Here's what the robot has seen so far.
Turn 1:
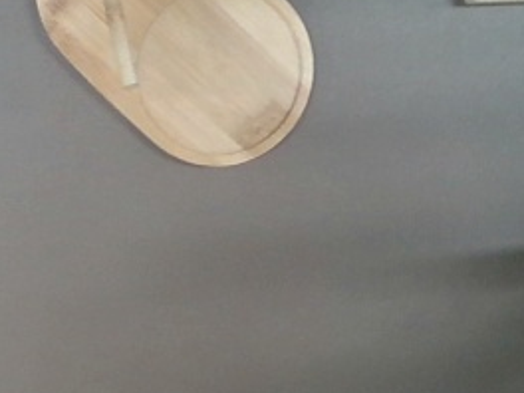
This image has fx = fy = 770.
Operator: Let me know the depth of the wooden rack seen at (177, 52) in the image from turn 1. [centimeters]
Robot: 55.0
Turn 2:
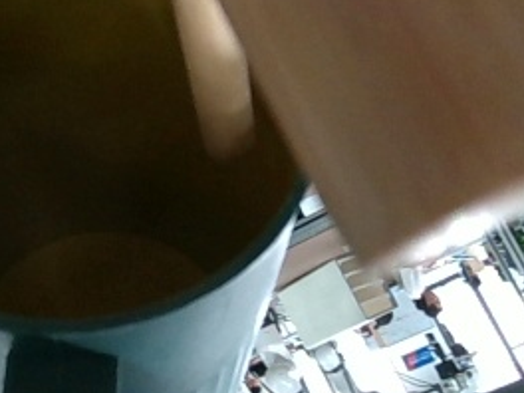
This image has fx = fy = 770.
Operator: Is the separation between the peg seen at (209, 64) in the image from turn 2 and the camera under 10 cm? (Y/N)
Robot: N
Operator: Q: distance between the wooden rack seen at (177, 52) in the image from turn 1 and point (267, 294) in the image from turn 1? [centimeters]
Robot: 19.7
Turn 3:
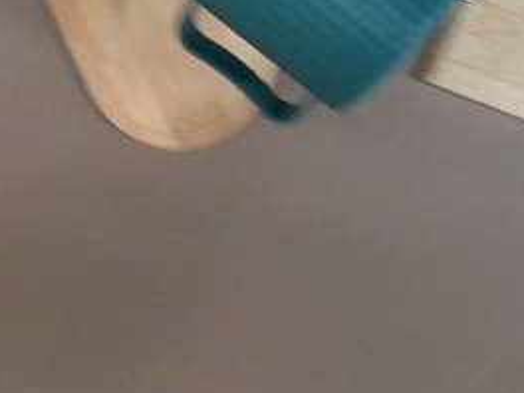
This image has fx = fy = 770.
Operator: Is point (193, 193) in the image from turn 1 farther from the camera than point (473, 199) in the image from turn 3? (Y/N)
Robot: N
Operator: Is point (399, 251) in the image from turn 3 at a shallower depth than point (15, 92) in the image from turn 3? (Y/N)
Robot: N
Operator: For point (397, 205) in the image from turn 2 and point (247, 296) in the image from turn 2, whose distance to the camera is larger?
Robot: point (247, 296) in the image from turn 2
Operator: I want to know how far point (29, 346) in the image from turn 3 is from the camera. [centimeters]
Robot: 58.8
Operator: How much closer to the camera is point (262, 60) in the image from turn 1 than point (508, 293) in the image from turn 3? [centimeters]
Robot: 14.9
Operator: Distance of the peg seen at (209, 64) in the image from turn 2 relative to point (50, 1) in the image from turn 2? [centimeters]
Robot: 4.1
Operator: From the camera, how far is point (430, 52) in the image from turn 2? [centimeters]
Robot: 9.3
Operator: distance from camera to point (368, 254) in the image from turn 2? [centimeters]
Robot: 9.6
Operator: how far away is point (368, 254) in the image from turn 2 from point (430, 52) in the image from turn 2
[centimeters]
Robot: 2.5
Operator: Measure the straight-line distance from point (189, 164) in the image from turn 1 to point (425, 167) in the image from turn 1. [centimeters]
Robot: 18.1
